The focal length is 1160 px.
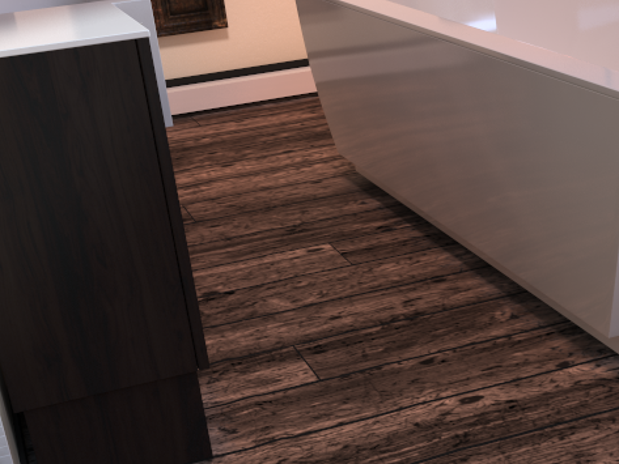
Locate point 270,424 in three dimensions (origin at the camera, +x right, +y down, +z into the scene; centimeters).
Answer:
(-8, 40, 241)

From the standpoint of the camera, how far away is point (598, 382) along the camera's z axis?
7.92 feet

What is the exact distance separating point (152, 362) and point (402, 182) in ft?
4.57

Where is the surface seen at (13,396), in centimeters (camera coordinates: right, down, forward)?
(-53, 30, 212)

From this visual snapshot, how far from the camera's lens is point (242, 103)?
5.27 m

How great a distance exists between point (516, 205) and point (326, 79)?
133 centimetres

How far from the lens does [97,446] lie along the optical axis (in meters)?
2.22

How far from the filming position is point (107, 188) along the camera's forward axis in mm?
2033

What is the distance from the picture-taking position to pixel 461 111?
2.78 meters

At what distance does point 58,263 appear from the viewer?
2.05 m

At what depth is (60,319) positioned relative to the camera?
2.09m

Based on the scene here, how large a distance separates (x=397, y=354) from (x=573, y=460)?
603 mm

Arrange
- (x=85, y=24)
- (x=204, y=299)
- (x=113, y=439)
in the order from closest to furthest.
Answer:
(x=85, y=24) → (x=113, y=439) → (x=204, y=299)

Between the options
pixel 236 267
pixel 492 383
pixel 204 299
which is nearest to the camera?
pixel 492 383

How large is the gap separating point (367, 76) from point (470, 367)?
1.16m

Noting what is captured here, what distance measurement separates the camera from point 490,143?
2.67 meters

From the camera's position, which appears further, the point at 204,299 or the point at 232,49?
the point at 232,49

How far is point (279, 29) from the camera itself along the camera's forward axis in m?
5.36

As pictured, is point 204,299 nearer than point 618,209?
No

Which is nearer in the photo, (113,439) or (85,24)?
(85,24)

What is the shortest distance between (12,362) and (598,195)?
1.14 m

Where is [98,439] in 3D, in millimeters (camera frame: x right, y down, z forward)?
(-397, 394, 2220)

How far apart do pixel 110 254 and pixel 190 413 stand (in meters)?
0.38
